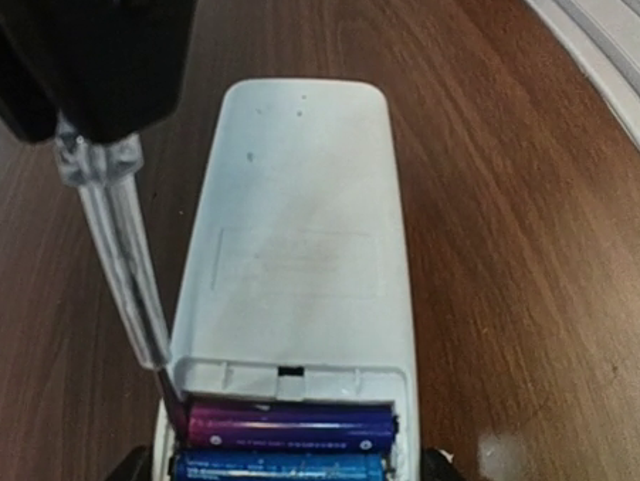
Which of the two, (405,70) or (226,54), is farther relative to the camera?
(226,54)

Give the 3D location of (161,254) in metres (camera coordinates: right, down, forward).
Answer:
(-0.076, 0.007, 0.220)

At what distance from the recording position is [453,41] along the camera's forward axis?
0.685 ft

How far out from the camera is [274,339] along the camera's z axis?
0.100 metres

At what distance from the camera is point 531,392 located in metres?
0.120

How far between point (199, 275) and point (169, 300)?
102 mm

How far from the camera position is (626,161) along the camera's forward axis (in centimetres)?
14.0

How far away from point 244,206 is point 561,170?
108 millimetres

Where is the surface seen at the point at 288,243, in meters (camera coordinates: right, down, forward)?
(-0.007, 0.001, 0.114)

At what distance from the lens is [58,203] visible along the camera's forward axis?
30.9 cm

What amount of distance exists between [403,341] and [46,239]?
0.281 metres

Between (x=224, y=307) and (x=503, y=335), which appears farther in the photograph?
(x=503, y=335)

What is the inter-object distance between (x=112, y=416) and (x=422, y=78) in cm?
20.1

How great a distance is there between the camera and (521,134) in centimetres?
16.5

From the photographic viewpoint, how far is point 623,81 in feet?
0.507

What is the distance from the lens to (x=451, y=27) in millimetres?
214

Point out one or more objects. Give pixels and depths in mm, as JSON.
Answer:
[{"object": "purple battery", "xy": [290, 424], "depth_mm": 91}, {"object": "remote", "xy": [297, 241], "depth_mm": 114}, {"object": "blue battery", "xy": [276, 474], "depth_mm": 85}]

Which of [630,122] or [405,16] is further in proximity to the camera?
[405,16]
